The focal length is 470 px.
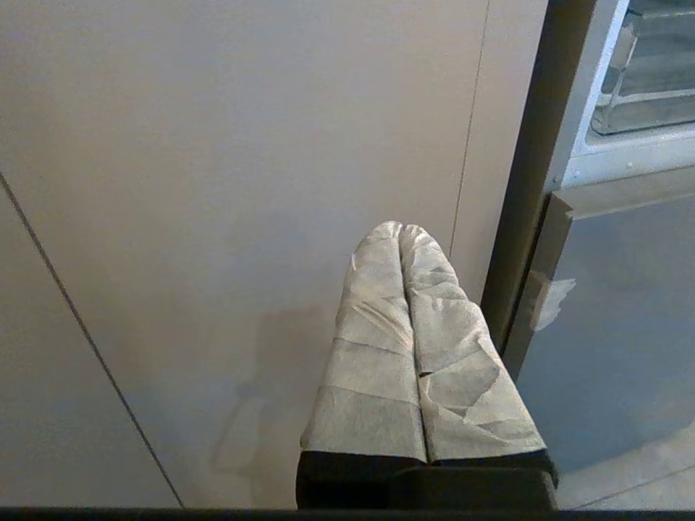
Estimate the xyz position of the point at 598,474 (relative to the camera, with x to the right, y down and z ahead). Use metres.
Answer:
(0.592, 0.507, 1.085)

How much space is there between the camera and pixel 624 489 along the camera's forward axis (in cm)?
105.2

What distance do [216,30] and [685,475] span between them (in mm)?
1328

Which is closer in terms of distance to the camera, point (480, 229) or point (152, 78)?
point (152, 78)

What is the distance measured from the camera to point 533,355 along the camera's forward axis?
0.705 m

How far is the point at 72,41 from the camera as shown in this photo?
34.7 centimetres

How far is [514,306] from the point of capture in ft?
2.219

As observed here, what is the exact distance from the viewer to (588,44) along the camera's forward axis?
17.54 inches

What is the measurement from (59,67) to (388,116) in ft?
0.882

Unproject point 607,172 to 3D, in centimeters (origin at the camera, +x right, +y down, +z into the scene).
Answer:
(31.1, -10.6, 55.8)

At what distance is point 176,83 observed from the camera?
38.1 centimetres

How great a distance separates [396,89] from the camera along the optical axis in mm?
426

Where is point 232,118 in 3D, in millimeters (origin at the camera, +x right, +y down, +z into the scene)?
(-101, -124, 411)

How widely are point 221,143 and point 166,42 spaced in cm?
9.2

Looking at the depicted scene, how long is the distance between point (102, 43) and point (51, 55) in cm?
3.8

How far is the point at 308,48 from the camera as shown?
15.20 inches

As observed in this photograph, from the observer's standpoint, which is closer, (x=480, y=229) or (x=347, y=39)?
(x=347, y=39)

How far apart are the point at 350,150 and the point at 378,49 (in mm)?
95

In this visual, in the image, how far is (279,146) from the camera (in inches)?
17.26

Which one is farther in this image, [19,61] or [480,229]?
[480,229]

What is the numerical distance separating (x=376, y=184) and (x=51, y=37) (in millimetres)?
296
